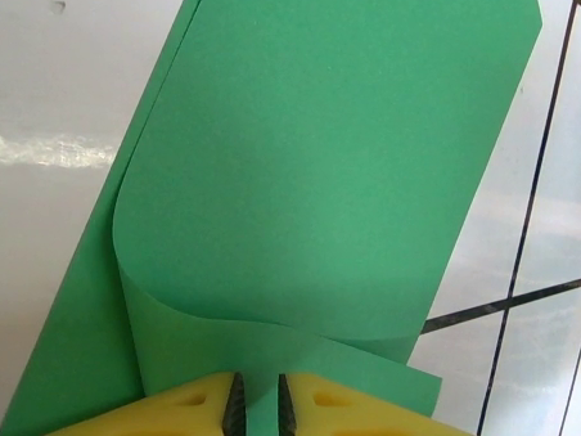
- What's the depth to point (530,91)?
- Depth: 15.3 centimetres.
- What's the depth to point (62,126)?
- Depth: 6.3 centimetres.
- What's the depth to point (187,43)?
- Depth: 7.2 centimetres.
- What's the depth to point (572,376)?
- Depth: 25.5 centimetres.
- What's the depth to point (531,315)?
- Depth: 19.6 centimetres.
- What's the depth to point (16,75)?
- Depth: 5.8 centimetres.
